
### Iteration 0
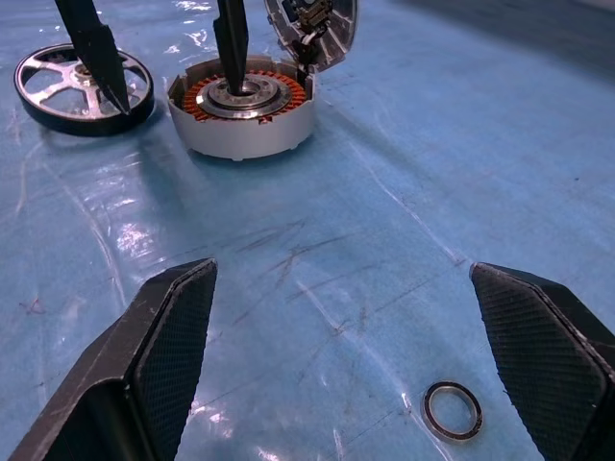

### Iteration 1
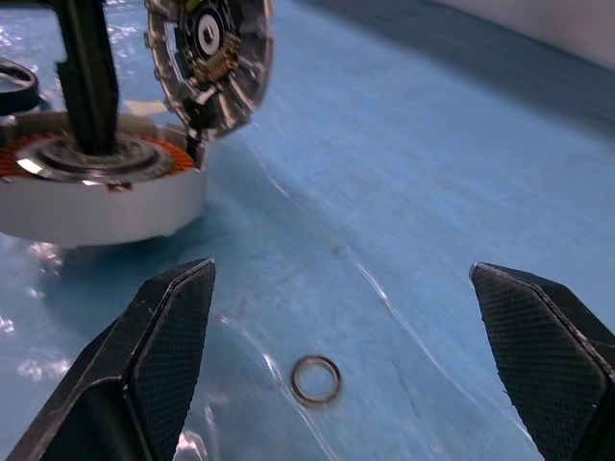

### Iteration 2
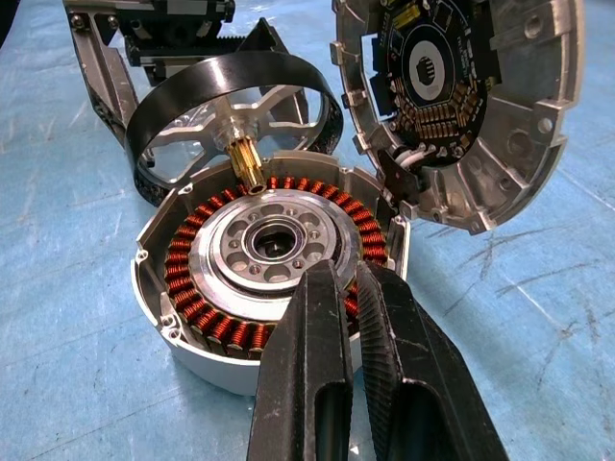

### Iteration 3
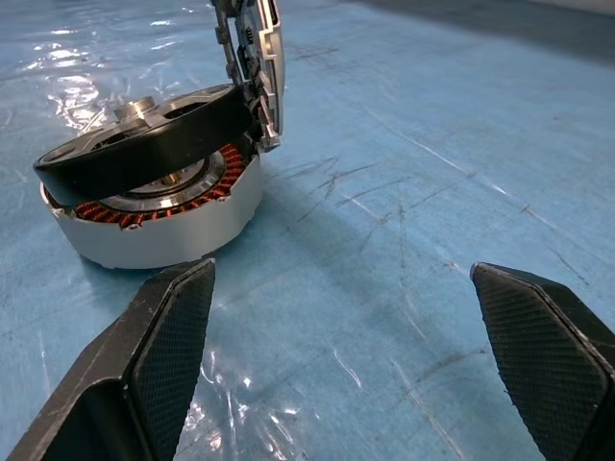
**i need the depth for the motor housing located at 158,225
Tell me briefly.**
0.145 meters from the camera.

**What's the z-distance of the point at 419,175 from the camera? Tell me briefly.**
About 0.217 meters.

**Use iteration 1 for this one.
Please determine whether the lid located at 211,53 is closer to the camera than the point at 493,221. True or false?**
True

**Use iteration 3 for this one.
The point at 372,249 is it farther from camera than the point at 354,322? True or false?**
True

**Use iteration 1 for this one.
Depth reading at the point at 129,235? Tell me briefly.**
I'd say 0.144 meters.

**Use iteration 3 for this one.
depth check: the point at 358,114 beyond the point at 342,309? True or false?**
True

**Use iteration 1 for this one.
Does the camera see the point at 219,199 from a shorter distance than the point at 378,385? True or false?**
False

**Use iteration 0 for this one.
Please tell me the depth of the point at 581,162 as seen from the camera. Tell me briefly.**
I'd say 0.237 meters.

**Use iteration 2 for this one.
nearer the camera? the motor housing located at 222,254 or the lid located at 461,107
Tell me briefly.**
The lid is closer.

